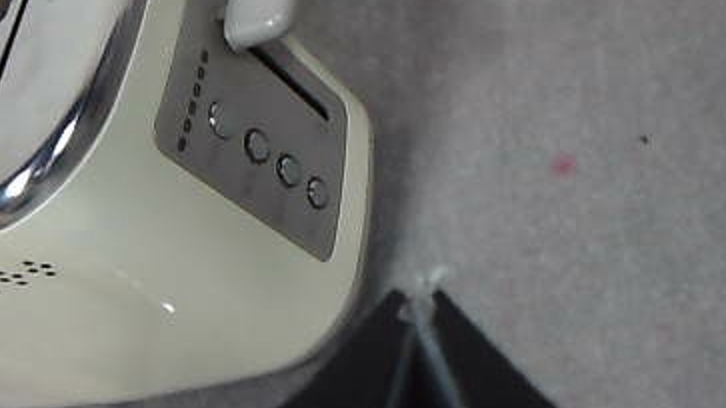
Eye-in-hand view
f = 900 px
The forward distance from the fingertips along the approach axis to the grey lever at 261,13 is twenty-one centimetres.
Measured against the claw, the grey lever at 261,13 lies left.
